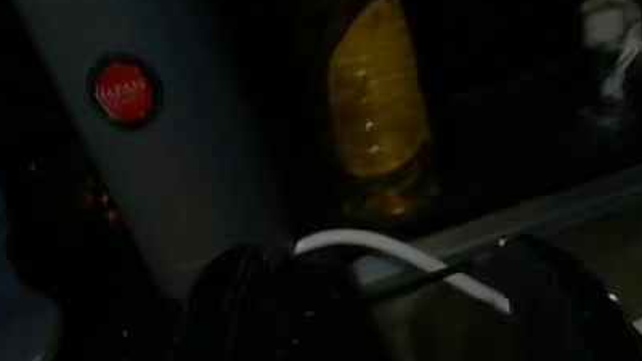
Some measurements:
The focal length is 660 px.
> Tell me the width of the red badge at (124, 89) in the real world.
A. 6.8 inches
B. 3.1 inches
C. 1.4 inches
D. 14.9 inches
C
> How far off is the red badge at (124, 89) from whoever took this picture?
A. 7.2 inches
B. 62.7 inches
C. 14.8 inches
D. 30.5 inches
C
